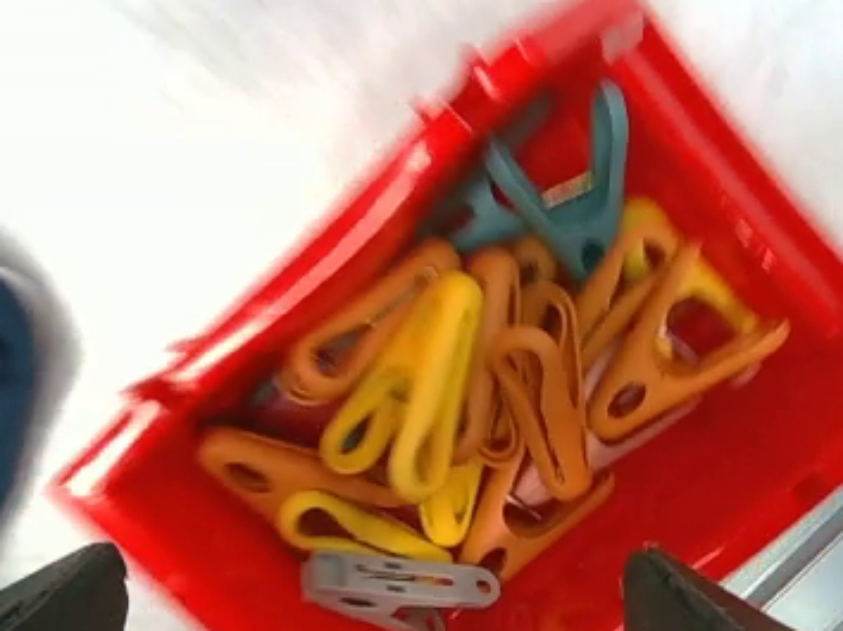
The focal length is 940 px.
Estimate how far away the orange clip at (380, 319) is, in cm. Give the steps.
True size ~ 5.7 cm
Edges: (288, 393), (458, 258)
Size in pixels = sqrt((458 - 288)**2 + (393 - 258)**2) = 217 px
Distance from the camera = focal length * true size / size in pixels = 940 * 5.7 / 217 = 24.7 cm
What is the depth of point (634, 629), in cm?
14.4
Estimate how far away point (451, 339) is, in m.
0.230
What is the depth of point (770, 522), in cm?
21.4
